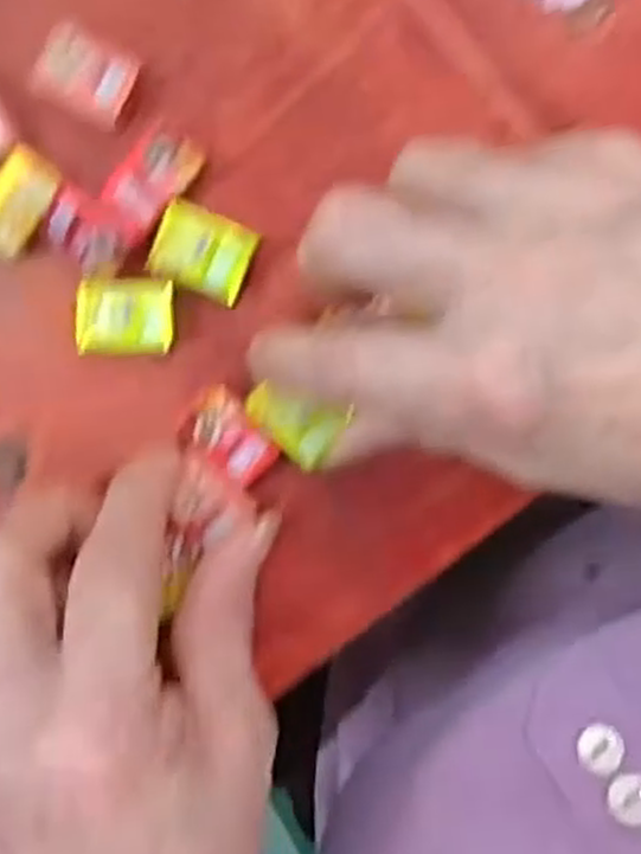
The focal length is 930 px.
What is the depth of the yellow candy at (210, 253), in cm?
24.7
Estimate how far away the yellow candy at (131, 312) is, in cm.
25.2
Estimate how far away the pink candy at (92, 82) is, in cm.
24.4
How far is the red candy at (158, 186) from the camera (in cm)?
24.5
